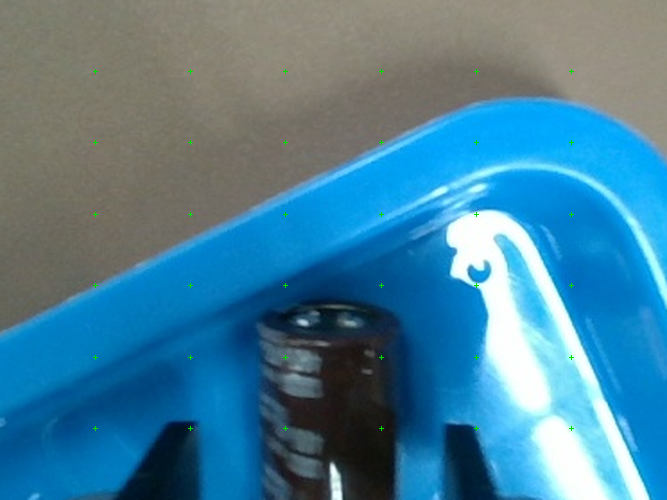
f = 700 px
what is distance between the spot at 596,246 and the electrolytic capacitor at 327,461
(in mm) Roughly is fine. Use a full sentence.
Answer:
The actual distance between the spot at 596,246 and the electrolytic capacitor at 327,461 is close to 68 mm.
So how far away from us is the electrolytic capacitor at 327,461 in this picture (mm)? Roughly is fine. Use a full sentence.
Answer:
Seen from the camera, the electrolytic capacitor at 327,461 lies at a depth of 132 mm.
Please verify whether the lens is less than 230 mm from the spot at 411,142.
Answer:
Yes.
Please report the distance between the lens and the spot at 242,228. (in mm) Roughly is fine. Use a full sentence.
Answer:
From where the picture was taken, the spot at 242,228 is about 125 mm away.
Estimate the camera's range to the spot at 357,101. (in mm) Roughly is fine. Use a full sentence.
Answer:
Relative to the camera, the spot at 357,101 sits at a depth of 153 mm.
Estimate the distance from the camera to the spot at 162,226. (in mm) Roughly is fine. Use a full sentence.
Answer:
The estimated depth of the spot at 162,226 from the camera is 159 mm.
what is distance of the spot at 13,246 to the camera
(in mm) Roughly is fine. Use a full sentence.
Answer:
Looking through the camera, the spot at 13,246 is about 160 mm away.
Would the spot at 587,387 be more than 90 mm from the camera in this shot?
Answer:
Yes.
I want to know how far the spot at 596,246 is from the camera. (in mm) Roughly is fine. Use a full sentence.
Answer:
The spot at 596,246 has a depth from the camera of 139 mm.
